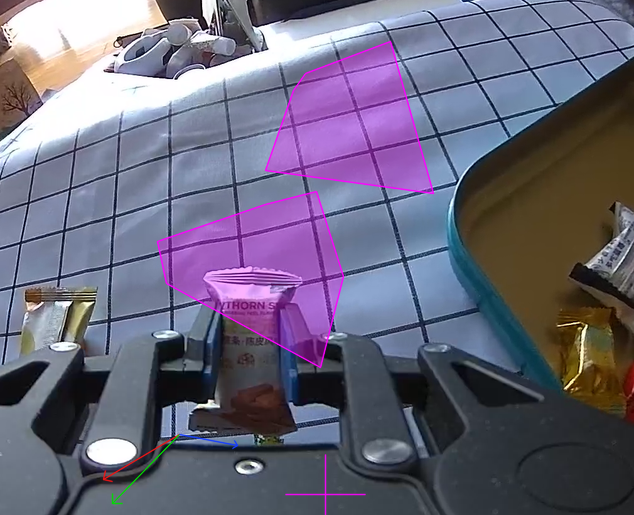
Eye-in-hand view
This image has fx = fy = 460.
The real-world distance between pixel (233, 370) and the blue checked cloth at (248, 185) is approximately 16.5 cm.
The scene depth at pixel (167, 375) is 9.0 cm.
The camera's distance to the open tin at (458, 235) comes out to 19.1 cm.
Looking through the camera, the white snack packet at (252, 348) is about 12.1 cm away.
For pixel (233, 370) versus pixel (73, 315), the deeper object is pixel (73, 315).
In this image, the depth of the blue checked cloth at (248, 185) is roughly 26.7 cm.
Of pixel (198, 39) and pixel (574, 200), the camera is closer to pixel (574, 200).
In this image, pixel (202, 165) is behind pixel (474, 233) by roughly 5.4 cm.
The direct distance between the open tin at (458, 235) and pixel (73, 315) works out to 20.2 cm.
